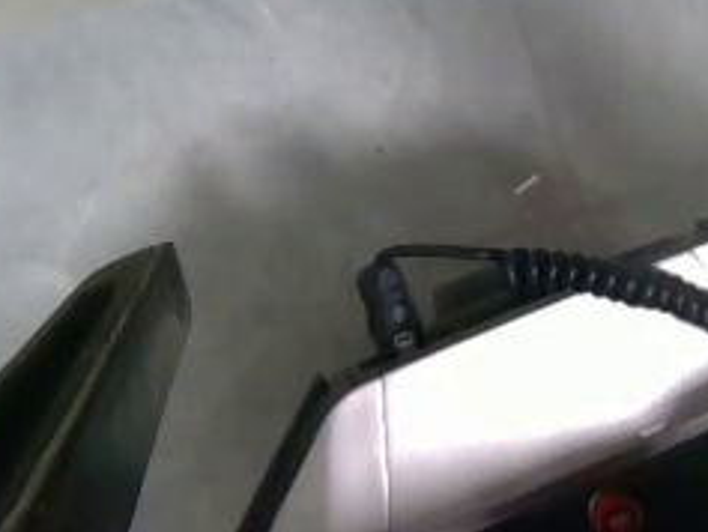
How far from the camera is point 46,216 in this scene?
27.58 inches

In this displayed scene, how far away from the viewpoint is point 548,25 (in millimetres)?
714

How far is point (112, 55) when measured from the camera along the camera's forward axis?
694 millimetres

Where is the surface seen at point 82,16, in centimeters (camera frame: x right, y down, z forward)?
(-18.0, -16.8, 69.4)

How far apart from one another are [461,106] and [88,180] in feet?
0.881

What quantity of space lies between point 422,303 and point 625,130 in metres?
0.286

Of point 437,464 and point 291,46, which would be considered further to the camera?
point 291,46

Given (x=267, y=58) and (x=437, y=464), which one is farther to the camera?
(x=267, y=58)

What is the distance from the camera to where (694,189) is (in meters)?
0.729

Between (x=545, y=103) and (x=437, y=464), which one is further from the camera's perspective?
(x=545, y=103)

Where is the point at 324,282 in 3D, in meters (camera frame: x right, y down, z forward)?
(-0.019, 0.012, 0.719)

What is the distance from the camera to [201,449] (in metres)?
0.724

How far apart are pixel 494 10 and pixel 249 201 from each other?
22.6cm

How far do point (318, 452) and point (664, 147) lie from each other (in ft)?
1.293

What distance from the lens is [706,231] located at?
0.516 meters

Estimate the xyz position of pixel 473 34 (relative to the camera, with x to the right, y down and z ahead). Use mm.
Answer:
(90, -169, 711)

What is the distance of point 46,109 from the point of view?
696 mm

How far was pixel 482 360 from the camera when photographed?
49.0 cm

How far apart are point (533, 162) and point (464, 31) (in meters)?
0.108

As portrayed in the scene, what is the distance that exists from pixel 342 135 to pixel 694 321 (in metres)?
0.314

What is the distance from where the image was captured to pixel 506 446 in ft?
1.645
